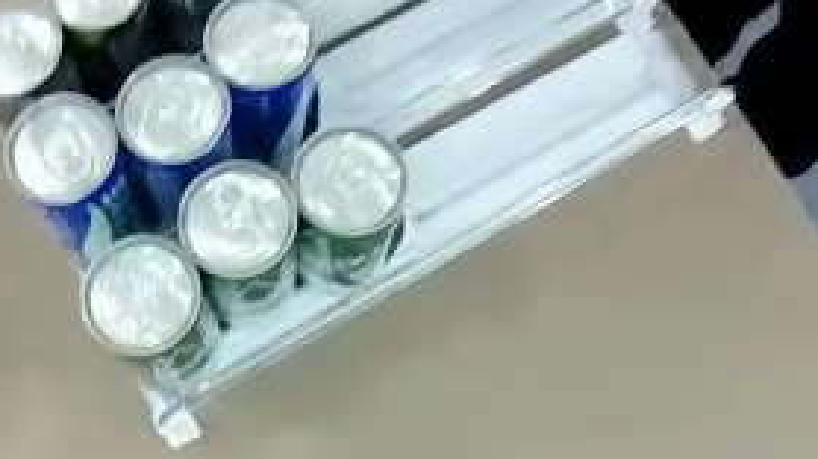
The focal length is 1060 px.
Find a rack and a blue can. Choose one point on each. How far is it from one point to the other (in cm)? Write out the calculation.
Rack: pixel (484, 36), depth ≈ 62.3 cm
Blue can: pixel (260, 42), depth ≈ 47.7 cm
Difference in the image plane ≈ 13.4 cm
Depth difference = 62.3 - 47.7 = 14.6 cm
Straight-line distance = √(difference in the image plane² + depth difference²) = √(13.4² + 14.6²) = 19.8 cm
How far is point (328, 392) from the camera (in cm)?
58.0
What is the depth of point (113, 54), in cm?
52.2
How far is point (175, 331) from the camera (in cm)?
44.6
